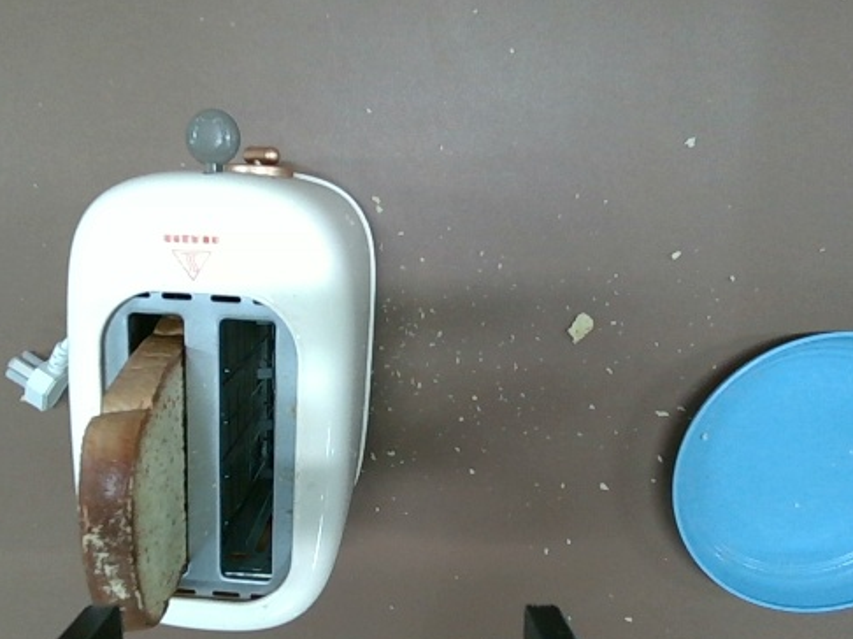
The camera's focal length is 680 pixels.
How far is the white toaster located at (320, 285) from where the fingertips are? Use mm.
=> The white toaster located at (320, 285) is 161mm away.
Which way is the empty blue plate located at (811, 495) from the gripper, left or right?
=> Confirmed: right.
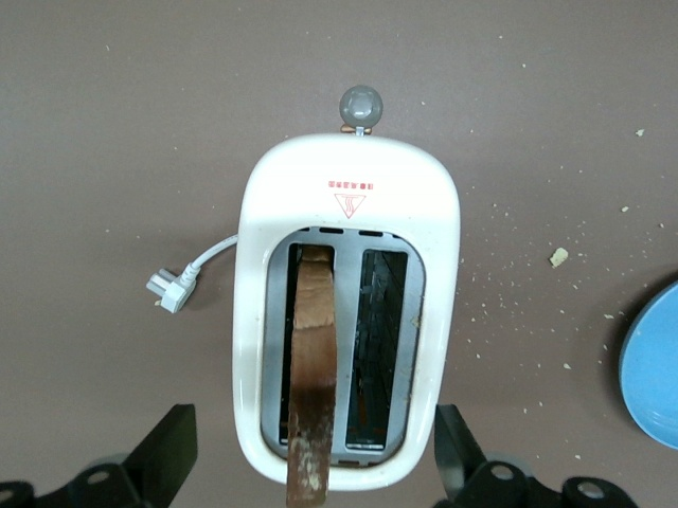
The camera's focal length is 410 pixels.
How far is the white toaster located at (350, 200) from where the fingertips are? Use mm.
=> The white toaster located at (350, 200) is 110mm away.
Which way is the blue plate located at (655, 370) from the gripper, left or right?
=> Confirmed: right.
